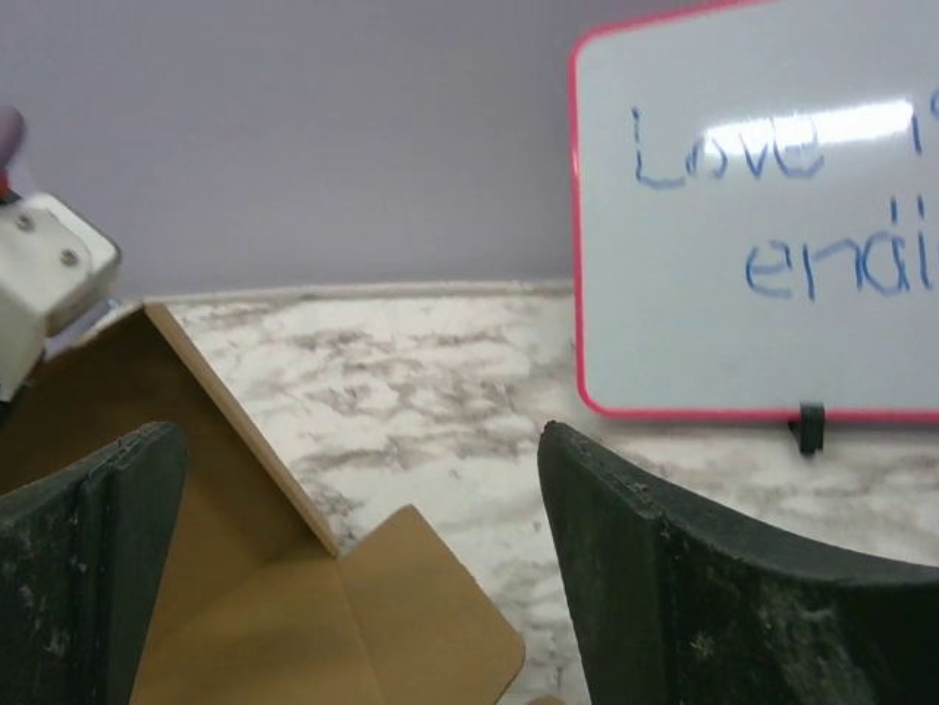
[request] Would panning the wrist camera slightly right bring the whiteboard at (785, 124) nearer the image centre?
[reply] yes
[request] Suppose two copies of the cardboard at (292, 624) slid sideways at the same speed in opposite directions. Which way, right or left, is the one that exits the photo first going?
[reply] left
